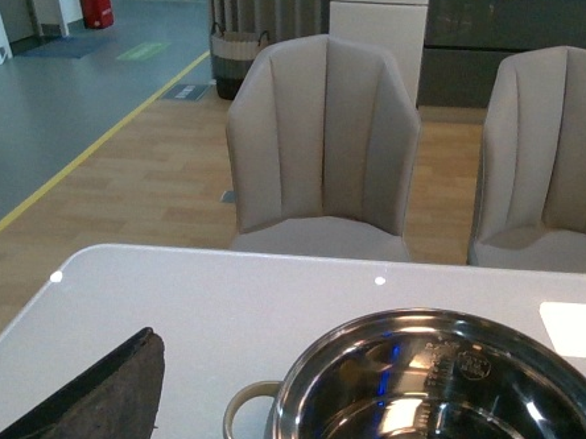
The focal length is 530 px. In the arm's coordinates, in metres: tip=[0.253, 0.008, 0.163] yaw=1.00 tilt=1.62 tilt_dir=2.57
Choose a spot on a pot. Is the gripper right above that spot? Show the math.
Pot: pixel (436, 319)
Going straight down, the gripper lands: below the picture
Offset right in the picture ≈ 0.086 m
Offset up in the picture ≈ 0.279 m
Picture right, in the arm's axes = (cos(yaw), sin(yaw)) = (cos(1.00), sin(1.00)) = (0.540, 0.841)
Picture up, in the arm's axes = (-sin(yaw), cos(yaw)) = (-0.841, 0.540)
Move = offset right · picture right + offset up · picture up = 0.086 · (0.540, 0.841) + 0.279 · (-0.841, 0.540) = (-0.188, 0.223) m
New position = tip + move = (0.253, 0.008) + (-0.188, 0.223) = (0.065, 0.231) m
Length of the move = √((-0.188)² + 0.223²) = 0.292 m
Lined up (within 0.02 m)? 0.292 ≥ 0.02, so no
